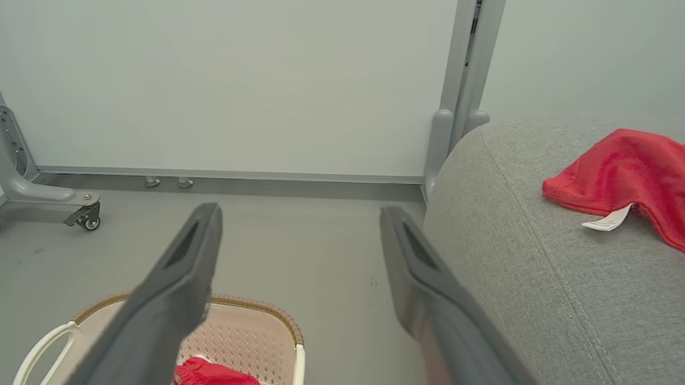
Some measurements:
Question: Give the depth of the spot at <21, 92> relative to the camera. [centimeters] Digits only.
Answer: 74.9

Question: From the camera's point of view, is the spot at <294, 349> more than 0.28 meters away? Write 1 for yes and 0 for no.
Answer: 1

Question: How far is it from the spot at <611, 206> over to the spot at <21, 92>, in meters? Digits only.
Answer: 1.008

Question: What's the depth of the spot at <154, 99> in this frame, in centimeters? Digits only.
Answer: 76.7

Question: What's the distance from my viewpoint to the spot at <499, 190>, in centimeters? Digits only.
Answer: 41.7

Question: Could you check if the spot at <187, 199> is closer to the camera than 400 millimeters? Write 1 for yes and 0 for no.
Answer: 0

